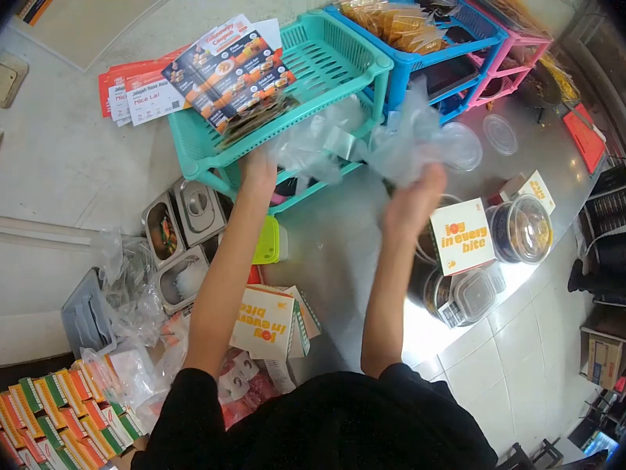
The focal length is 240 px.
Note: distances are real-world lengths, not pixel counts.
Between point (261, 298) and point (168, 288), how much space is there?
0.319 meters

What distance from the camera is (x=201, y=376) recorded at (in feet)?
0.722

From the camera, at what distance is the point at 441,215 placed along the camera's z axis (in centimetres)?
35.8

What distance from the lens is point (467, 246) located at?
0.339 metres

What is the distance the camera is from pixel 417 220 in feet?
0.938

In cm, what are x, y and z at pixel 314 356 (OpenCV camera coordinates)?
(0.4, 30.9, 56.2)

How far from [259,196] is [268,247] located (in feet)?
0.518

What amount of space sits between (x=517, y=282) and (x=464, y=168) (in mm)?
340

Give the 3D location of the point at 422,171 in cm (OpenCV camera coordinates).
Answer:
(14.9, -8.6, 29.8)

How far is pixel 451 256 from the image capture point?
345 mm

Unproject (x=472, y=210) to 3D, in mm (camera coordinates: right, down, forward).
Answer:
(270, -42, 344)

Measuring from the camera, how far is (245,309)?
0.368m

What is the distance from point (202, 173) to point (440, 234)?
1.179 feet

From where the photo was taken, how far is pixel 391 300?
12.12 inches

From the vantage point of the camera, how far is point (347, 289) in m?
0.544

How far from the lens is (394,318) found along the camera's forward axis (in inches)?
12.26
